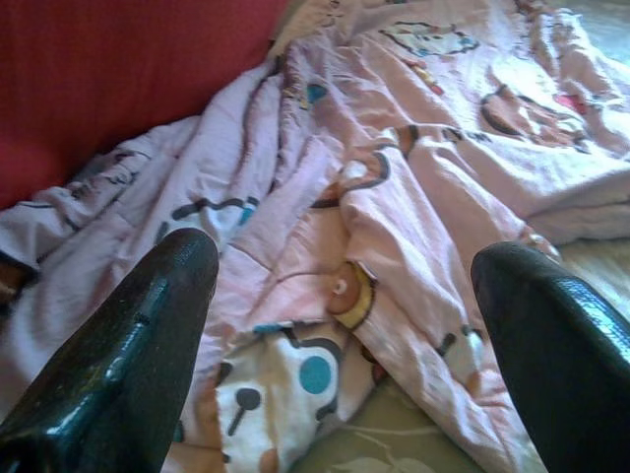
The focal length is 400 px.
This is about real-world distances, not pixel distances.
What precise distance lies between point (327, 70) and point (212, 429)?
0.503 m

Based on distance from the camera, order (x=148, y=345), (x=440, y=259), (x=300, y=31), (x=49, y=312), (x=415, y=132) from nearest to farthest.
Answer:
(x=148, y=345) → (x=49, y=312) → (x=440, y=259) → (x=415, y=132) → (x=300, y=31)

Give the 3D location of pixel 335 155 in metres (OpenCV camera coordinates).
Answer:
(0.019, -0.095, 0.454)

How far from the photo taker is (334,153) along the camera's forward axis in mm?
457

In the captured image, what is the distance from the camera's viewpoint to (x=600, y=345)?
5.9 centimetres

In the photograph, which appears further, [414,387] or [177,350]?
[414,387]

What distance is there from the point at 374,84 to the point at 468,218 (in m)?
0.308

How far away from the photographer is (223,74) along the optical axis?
46.3 cm

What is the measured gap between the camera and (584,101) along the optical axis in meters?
0.614

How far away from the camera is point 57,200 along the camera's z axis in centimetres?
29.2

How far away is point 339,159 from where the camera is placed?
449mm

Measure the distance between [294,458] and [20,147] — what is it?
268mm

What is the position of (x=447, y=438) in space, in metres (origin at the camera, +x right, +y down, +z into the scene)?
(0.092, 0.142, 0.282)

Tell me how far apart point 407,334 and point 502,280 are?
0.212 metres

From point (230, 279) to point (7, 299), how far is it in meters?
0.146

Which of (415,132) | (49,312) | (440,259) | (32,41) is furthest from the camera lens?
(415,132)

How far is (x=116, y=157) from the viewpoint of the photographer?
34.0 centimetres

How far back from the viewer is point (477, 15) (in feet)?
2.584

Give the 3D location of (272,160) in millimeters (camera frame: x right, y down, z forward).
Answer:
(-48, -82, 415)

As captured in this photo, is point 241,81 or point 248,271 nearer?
point 248,271

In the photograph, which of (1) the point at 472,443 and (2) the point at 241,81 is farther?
(2) the point at 241,81

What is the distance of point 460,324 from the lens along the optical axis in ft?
0.970

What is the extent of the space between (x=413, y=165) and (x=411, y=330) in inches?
6.67
